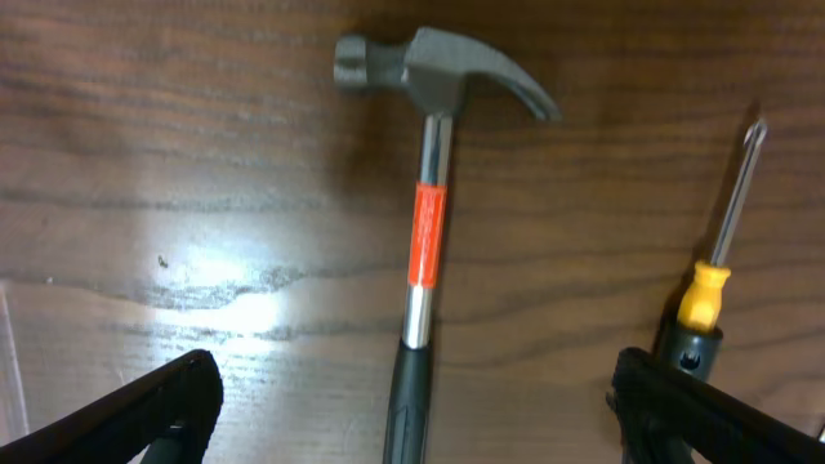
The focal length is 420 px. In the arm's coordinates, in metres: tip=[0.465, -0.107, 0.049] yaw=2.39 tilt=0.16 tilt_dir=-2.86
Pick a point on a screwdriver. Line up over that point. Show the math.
Screwdriver: at (700, 307)
Where the gripper would land: (395, 278)
Error right in the picture ≈ 0.108 m
Error up in the picture ≈ -0.007 m
Picture right, in the arm's axes = (cos(yaw), sin(yaw)) = (cos(2.39), sin(2.39)) = (-0.731, 0.683)
Picture up, in the arm's axes = (-sin(yaw), cos(yaw)) = (-0.683, -0.731)
Move = error right × picture right + error up × picture up = 0.108 × (-0.731, 0.683) + (-0.007) × (-0.683, -0.731) = (-0.074, 0.079) m
Goal = tip + move = (0.465, -0.107) + (-0.074, 0.079) = (0.391, -0.028) m
Length of the move = √((-0.074)² + 0.079²) = 0.108 m
Lined up before the move (within 0.02 m)? 0.108 ≥ 0.02, so no
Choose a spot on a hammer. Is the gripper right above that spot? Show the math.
Hammer: at (426, 66)
Where the gripper would land: (395, 278)
Error right in the picture ≈ 0.007 m
Error up in the picture ≈ 0.071 m
Picture right, in the arm's axes = (cos(yaw), sin(yaw)) = (cos(2.39), sin(2.39)) = (-0.731, 0.683)
Picture up, in the arm's axes = (-sin(yaw), cos(yaw)) = (-0.683, -0.731)
Move = error right × picture right + error up × picture up = 0.007 × (-0.731, 0.683) + 0.071 × (-0.683, -0.731) = (-0.054, -0.047) m
Goal = tip + move = (0.465, -0.107) + (-0.054, -0.047) = (0.411, -0.154) m
Length of the move = √((-0.054)² + (-0.047)²) = 0.072 m
Lined up (within 0.02 m)? 0.072 ≥ 0.02, so no
